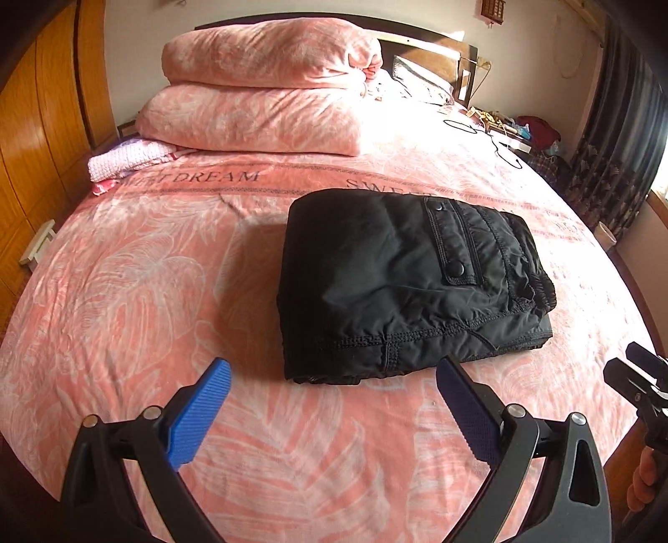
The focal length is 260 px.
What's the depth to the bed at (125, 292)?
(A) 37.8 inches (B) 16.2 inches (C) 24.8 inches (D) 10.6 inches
D
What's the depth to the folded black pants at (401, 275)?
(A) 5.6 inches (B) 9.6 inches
B
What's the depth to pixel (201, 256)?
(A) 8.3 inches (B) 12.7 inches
B
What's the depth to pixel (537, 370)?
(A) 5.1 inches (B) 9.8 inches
B
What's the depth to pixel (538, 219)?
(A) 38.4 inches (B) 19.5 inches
B
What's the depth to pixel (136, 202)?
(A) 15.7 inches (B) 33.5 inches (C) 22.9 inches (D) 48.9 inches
A
